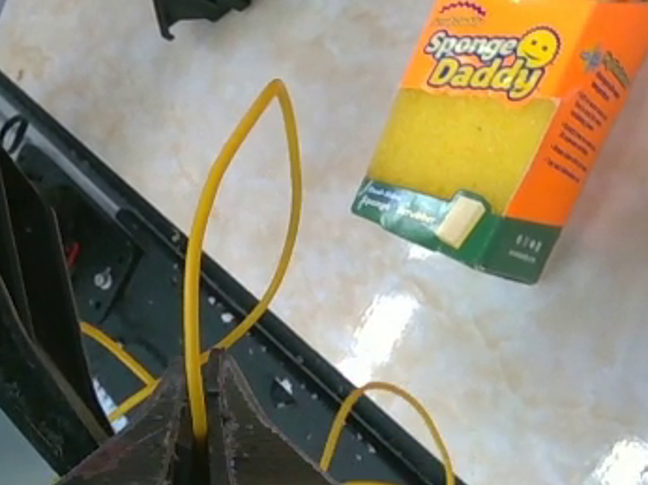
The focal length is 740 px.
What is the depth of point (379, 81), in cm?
42.2
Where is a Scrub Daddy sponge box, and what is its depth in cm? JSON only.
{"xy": [532, 45], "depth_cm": 29.3}
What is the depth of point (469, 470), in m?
0.359
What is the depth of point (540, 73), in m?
0.290
